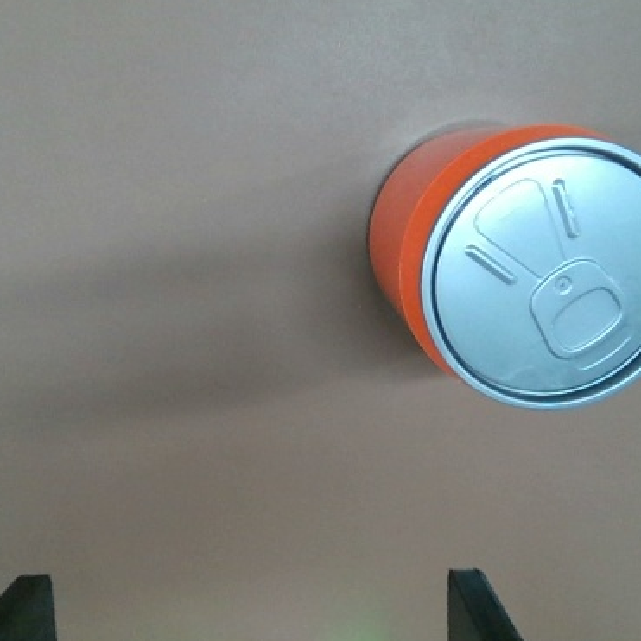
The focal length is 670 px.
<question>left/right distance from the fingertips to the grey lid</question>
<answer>16.8 centimetres right.</answer>
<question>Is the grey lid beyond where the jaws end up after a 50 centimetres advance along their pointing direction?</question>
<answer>Nope.</answer>
